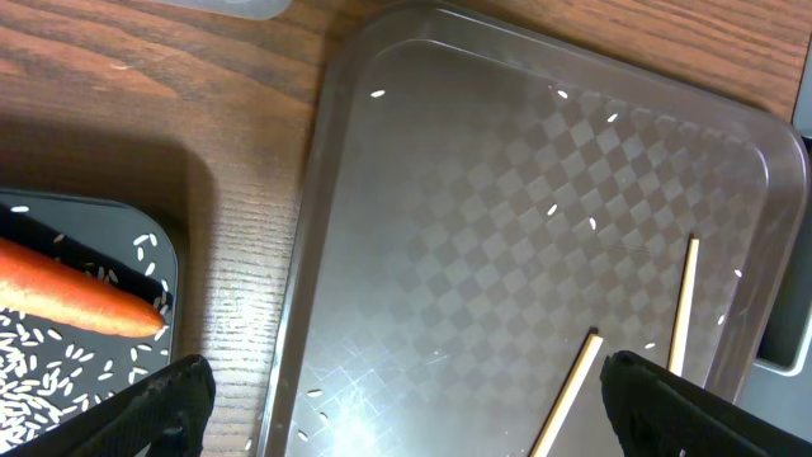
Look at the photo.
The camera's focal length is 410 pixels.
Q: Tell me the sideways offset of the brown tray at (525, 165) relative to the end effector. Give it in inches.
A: 2.5 in to the right.
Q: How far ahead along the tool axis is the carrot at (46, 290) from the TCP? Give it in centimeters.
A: 6.8 cm.
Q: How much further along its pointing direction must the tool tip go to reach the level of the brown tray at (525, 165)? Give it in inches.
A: 5.7 in.
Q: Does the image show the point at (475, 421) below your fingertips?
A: Yes.
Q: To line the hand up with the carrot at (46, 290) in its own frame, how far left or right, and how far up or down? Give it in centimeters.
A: 14.8 cm to the left / 2.4 cm down.
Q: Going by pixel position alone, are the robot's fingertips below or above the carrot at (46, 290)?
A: Below.
